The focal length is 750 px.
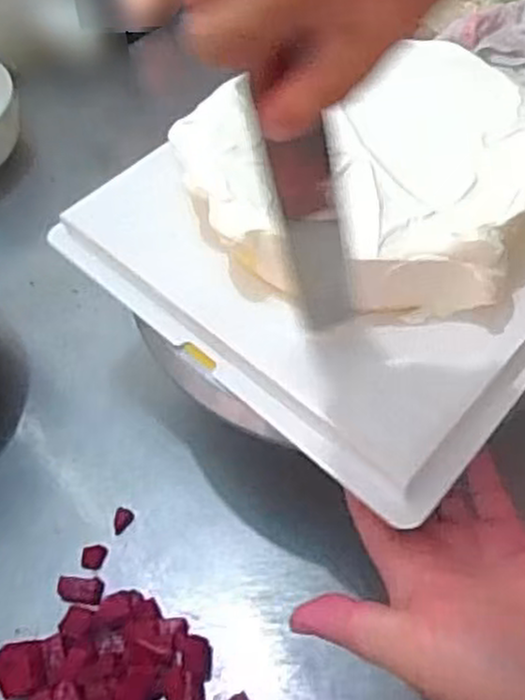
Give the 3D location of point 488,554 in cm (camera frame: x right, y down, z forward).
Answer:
(10.9, 9.5, 36.5)

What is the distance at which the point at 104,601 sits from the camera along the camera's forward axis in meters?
0.48

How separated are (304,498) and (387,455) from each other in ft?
0.54

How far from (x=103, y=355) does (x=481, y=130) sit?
1.109 feet

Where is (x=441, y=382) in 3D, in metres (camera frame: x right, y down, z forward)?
(0.091, 0.015, 0.378)

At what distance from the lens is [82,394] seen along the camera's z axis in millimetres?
582

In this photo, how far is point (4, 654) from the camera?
469mm

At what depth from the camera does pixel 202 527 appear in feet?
1.68

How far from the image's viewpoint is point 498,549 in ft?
1.21

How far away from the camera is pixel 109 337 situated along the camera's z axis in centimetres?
60.6

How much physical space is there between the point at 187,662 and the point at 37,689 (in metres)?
0.08

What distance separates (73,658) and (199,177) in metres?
0.28

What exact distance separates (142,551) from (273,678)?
4.41 inches

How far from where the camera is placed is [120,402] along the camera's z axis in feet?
1.88

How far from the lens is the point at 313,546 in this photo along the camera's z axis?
49.6 centimetres

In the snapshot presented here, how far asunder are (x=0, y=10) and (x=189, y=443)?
50.8cm

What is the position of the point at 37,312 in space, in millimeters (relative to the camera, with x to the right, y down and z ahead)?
(-175, -34, 611)

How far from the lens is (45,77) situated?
806 mm
